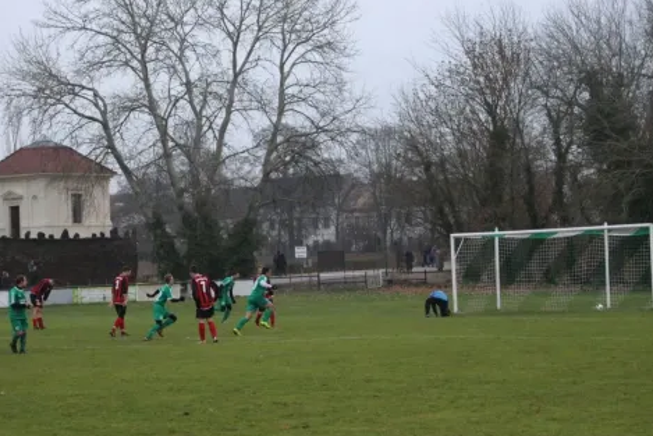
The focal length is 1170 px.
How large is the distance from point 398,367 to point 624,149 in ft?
108

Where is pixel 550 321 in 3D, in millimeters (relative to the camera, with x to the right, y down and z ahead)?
(6061, 2786, 31814)

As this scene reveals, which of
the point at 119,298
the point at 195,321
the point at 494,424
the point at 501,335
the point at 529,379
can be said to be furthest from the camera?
the point at 195,321

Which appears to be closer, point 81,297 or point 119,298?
point 119,298

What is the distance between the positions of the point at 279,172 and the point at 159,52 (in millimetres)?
9795

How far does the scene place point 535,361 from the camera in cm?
2000

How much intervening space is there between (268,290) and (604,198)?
24.7 metres

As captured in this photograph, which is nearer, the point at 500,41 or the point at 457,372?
the point at 457,372

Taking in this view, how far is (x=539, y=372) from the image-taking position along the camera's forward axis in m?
18.2

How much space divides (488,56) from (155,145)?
19.1m

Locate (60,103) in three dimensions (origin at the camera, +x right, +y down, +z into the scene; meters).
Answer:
(-14.77, -6.34, 65.00)

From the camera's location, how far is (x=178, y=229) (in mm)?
70707

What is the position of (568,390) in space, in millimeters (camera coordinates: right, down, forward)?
(3280, 2338, 15934)

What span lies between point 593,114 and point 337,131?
56.6 feet

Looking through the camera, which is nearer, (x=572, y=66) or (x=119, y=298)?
(x=119, y=298)

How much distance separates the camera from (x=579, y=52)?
197ft

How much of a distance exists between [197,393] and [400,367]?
13.7ft

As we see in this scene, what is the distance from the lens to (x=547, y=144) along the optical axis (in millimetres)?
61898

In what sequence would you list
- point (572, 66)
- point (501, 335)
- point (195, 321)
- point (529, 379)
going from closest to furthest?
point (529, 379) < point (501, 335) < point (195, 321) < point (572, 66)

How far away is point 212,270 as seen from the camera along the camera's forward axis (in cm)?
7030

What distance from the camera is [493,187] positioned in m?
62.2

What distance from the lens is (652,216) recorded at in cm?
5037

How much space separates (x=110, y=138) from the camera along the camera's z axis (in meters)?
65.7
